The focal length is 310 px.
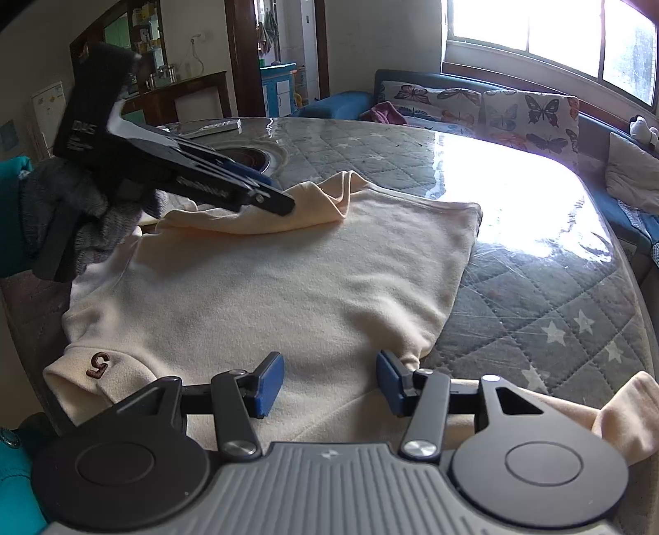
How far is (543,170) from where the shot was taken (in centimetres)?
41.0

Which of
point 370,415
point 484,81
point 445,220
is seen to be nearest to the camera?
point 370,415

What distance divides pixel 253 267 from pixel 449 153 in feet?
1.228

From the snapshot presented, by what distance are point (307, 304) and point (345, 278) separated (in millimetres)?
36

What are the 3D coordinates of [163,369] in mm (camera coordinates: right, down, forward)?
(-104, 52, 170)

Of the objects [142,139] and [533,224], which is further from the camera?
[533,224]

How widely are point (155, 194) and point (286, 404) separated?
0.172 m

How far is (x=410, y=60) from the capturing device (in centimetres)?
152.7

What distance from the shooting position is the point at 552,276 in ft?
0.737

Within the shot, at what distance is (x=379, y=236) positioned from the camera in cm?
25.5

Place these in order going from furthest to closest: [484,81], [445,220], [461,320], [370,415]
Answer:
1. [484,81]
2. [445,220]
3. [461,320]
4. [370,415]

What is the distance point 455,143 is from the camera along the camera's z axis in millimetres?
477

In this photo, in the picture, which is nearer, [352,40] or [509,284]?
[509,284]

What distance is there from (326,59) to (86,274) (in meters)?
2.184

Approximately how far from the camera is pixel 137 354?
0.573 feet

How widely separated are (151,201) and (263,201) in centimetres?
8.7

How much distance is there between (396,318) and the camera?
18.6cm

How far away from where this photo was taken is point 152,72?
263.8 centimetres

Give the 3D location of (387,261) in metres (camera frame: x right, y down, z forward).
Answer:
(0.046, -0.020, 0.234)

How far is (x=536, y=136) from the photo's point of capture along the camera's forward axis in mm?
1269

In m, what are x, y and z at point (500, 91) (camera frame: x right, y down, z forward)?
(0.965, -1.097, 1.272)

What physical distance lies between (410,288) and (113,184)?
221 mm
